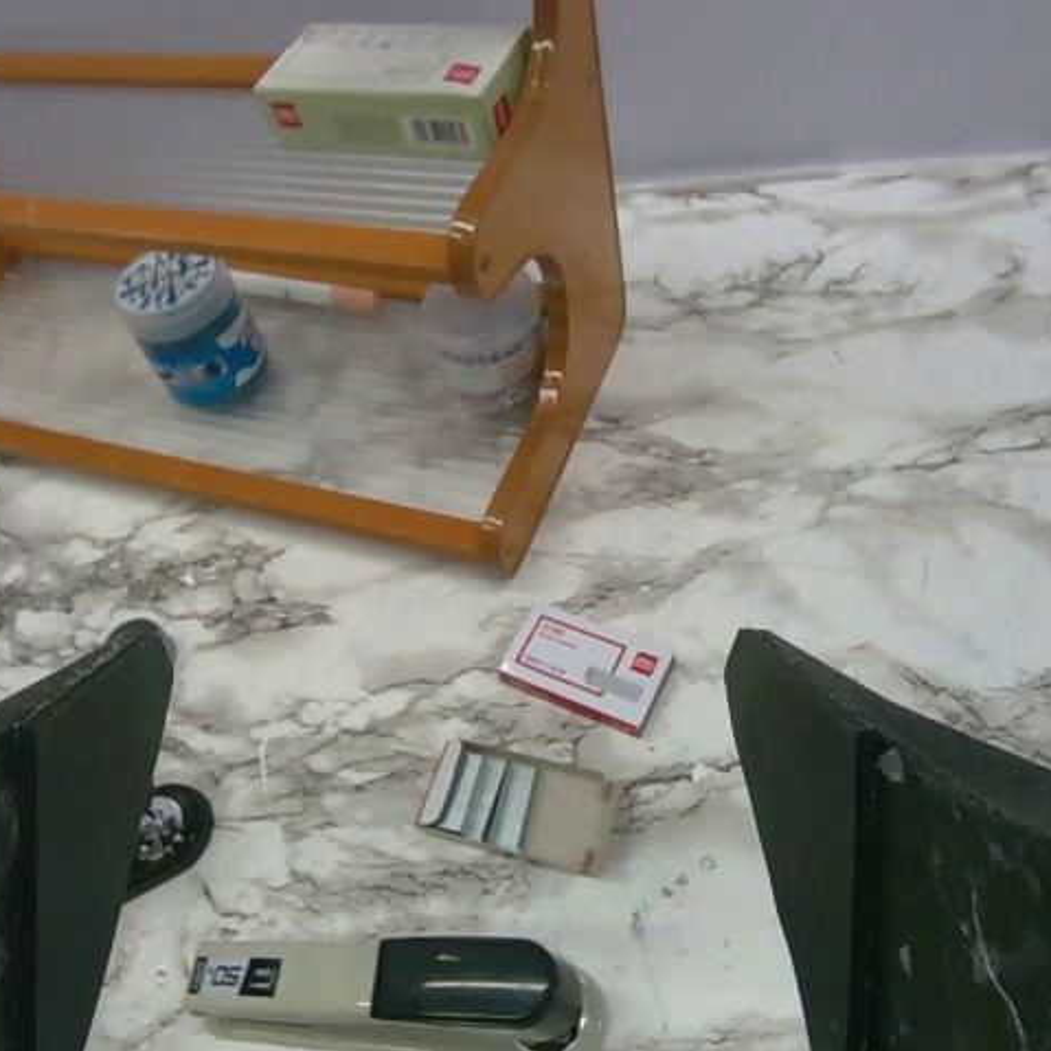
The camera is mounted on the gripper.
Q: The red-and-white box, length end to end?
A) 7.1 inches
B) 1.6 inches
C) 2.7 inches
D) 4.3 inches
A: C)
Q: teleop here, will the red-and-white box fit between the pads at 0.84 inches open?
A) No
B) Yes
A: A)
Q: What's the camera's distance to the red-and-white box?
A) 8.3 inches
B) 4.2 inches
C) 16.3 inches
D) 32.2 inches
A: C)
